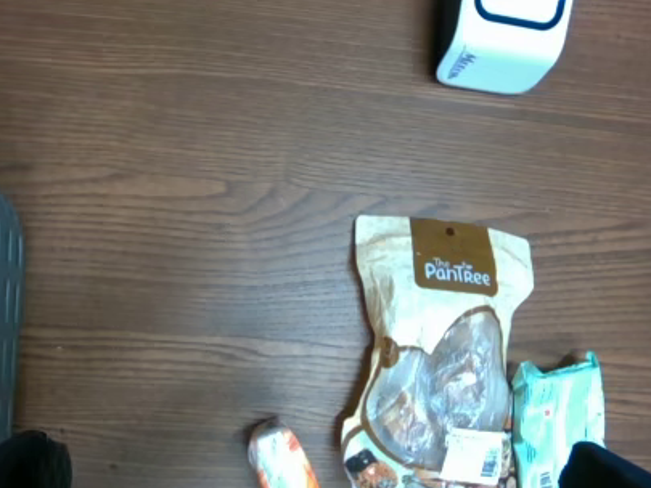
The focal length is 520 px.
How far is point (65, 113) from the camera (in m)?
0.403
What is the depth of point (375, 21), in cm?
45.0
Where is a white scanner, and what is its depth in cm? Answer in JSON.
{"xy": [503, 23], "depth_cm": 39.5}
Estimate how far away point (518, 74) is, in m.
0.429
